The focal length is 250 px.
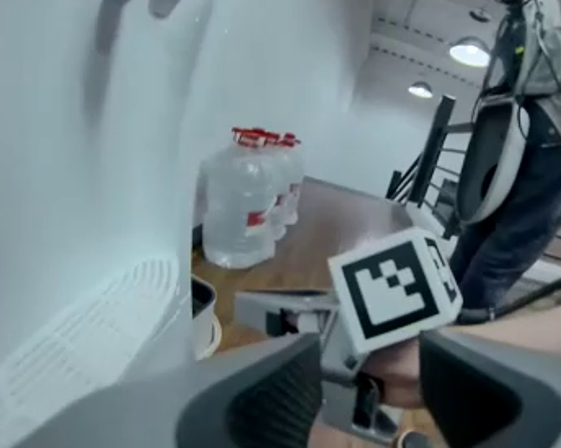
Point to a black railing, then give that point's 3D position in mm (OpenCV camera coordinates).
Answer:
(431,150), at (1475, -752, 2070)

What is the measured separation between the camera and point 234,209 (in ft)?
2.934

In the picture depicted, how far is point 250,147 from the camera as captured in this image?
891 millimetres

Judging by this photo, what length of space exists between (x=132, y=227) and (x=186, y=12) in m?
0.166

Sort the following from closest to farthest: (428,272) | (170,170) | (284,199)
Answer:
1. (428,272)
2. (170,170)
3. (284,199)

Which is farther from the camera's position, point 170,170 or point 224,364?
point 170,170

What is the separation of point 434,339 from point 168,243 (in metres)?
0.216

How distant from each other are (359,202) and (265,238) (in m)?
1.459

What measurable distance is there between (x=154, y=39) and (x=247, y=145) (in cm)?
75.6

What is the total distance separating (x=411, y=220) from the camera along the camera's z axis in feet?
6.438

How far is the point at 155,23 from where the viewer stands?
139 mm

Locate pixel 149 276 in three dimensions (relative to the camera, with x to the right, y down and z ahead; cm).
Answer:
(-10.8, 4.2, 19.9)

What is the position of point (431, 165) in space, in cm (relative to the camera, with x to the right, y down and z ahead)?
(146.2, -59.2, 206.4)

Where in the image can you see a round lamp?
(472, 56)

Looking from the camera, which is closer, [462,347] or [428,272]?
[462,347]

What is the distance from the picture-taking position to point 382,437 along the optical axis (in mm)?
149

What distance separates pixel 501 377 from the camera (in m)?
0.047

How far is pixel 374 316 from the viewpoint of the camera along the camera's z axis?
0.138 metres

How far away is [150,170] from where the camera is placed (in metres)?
0.192
